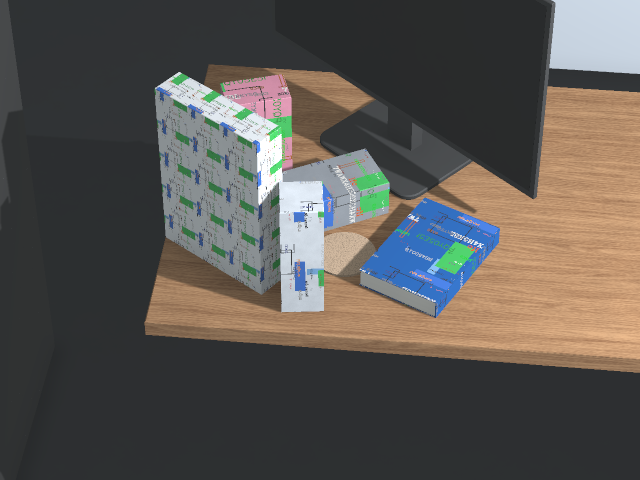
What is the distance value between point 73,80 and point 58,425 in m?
1.09

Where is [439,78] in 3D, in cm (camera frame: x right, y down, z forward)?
(18.5, -25.0, 299.9)

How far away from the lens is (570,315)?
290.0cm

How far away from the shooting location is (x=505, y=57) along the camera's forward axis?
2.85 meters

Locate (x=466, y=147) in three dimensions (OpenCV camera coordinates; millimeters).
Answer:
(230, -145, 3033)

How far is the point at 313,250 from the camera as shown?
2.82m

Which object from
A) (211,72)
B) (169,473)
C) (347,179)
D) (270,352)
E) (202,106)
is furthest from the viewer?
(270,352)

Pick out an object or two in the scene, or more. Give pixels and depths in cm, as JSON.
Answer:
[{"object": "box", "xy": [220, 180], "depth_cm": 284.2}, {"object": "book", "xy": [429, 257], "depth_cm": 294.8}]

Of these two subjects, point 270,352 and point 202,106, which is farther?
point 270,352

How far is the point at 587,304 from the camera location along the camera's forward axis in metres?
2.92

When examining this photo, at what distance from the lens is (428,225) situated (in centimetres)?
300.2

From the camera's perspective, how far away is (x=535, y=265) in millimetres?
2980

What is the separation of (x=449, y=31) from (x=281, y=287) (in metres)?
0.47

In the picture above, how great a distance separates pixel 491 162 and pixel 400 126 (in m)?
0.21

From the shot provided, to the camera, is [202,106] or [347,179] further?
[347,179]

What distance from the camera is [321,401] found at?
12.427 ft

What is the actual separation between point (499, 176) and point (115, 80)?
1.73m

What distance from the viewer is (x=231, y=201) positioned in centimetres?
285.2
